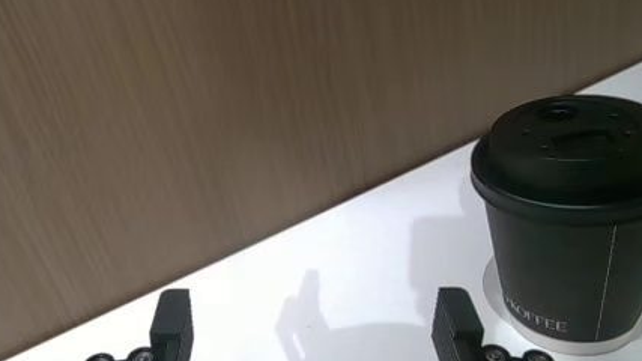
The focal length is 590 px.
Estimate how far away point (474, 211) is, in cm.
39.8
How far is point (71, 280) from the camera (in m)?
0.371
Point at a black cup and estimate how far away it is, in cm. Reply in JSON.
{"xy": [582, 176], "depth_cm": 22.6}
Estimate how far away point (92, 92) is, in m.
0.334
